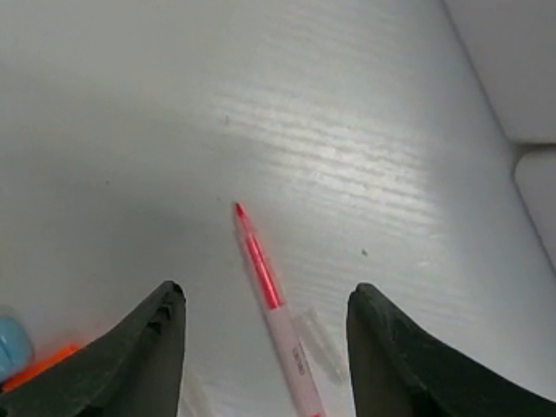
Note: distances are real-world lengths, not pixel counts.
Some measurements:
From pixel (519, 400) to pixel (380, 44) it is 201 millimetres.
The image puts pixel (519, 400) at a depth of 79 millimetres.
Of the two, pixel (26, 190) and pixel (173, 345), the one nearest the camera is pixel (173, 345).
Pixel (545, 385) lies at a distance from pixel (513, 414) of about 225 millimetres.
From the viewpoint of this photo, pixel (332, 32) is 256 millimetres away.
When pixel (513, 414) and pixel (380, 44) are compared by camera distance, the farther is pixel (380, 44).
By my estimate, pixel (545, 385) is 273 millimetres from the camera.
